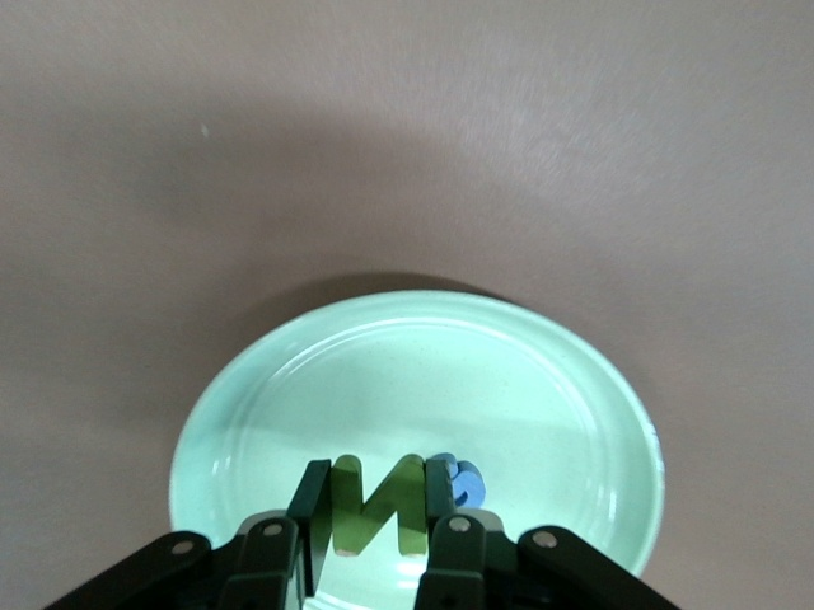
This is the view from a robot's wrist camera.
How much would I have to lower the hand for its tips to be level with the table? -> The tips are 1.9 inches up.
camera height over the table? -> The camera is at 7.3 inches.
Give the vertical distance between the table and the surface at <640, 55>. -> It's 0.0 inches up.
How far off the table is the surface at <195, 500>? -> It's 0.7 inches up.
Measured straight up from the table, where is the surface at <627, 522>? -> Its height is 0.7 inches.
